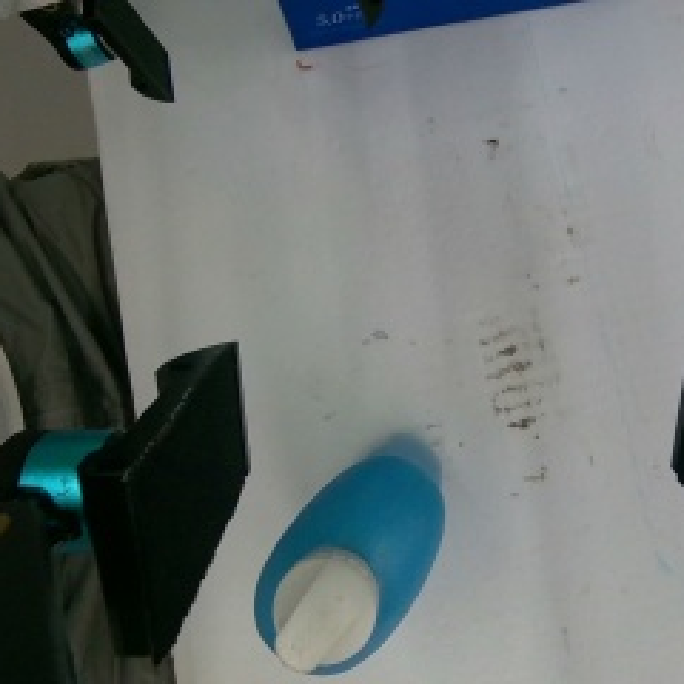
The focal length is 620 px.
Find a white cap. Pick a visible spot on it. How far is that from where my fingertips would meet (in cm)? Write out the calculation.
Where the fingertips would meet: at (443, 389), depth ~ 11.2 cm
White cap: at (326, 597), depth ~ 19.0 cm
Ahead = object depth - fingertip depth = 19.0 - 11.2 = 7.8 cm
Right of the fingertips ~ -3.0 cm
Down from the fingertips ~ 7.0 cm
Distance = sqrt(ahead**2 + right**2 + down**2) = sqrt(7.8**2 + (-3.0)**2 + 7.0**2) = 10.9 cm
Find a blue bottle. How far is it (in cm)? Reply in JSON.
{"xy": [349, 565], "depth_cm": 19.9}
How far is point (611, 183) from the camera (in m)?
0.394
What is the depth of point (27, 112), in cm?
114.0
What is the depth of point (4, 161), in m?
1.137
